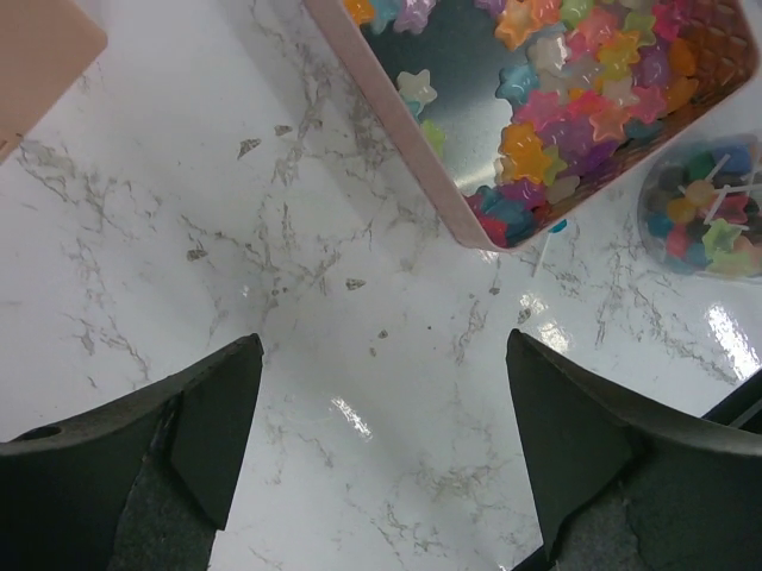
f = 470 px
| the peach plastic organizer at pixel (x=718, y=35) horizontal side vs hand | Right. |
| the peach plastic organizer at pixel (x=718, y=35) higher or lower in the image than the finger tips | Higher. |
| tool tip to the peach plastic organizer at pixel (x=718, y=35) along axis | 17.5 cm. |
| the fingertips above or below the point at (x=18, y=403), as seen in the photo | Above. |
